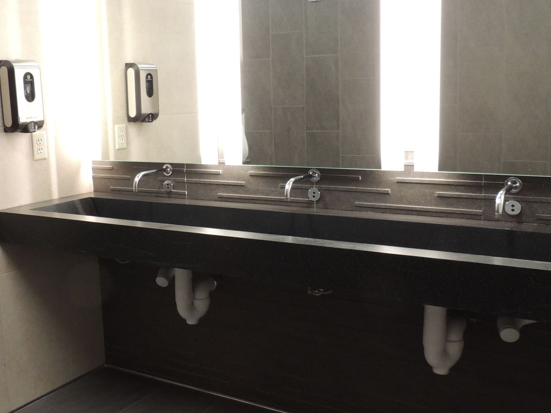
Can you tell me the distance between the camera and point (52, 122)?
2754 millimetres

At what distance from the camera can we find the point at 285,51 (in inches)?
92.0

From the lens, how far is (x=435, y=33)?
81.3 inches

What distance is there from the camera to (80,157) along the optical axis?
2.92 m

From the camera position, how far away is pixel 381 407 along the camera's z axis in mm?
2467

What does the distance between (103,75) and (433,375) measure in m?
1.85

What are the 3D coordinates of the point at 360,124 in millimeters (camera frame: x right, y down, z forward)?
(294, -290, 2251)

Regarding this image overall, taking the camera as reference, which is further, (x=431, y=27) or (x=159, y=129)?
(x=159, y=129)

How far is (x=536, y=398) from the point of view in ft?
7.20

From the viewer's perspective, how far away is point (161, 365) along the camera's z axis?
297cm

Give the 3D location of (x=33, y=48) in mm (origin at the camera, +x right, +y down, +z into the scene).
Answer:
(-1044, -684, 2626)

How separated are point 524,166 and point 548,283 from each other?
521mm

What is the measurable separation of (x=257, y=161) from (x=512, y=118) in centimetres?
92

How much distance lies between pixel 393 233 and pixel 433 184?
0.21 meters

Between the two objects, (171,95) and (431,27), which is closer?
(431,27)

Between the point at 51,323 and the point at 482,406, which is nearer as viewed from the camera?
the point at 482,406

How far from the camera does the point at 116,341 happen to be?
122 inches

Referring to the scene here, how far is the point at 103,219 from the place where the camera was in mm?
2308

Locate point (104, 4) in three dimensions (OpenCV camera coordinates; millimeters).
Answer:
(-765, -908, 2754)

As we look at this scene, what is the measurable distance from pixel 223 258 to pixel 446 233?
712mm

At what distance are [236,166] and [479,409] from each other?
1243 mm
